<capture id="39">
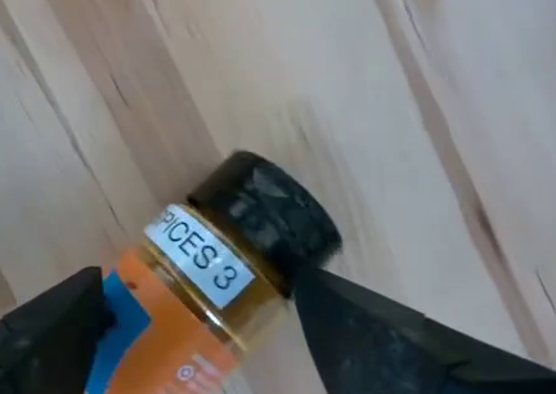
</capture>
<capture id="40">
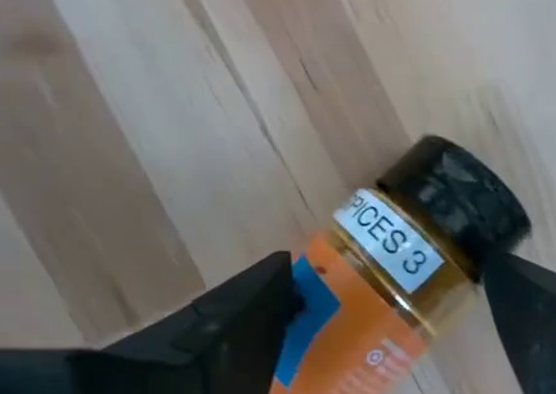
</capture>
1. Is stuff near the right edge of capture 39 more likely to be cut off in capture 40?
Yes.
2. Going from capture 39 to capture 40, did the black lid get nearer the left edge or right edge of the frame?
Right edge.
